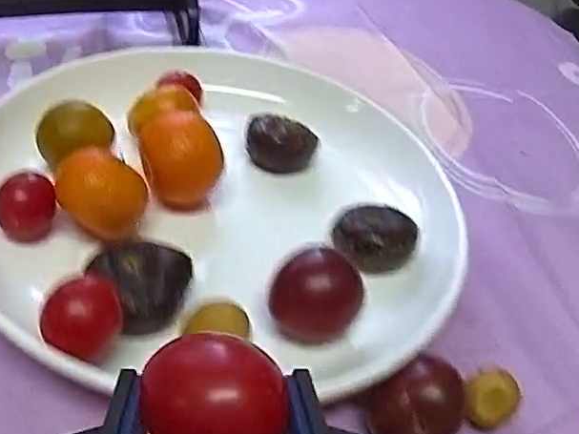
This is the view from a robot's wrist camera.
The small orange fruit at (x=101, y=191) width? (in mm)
Roughly 45 millimeters.

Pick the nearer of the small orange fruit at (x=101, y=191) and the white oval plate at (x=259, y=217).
The small orange fruit.

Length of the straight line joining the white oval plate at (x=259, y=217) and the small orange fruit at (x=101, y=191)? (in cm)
They're about 8.9 centimeters apart.

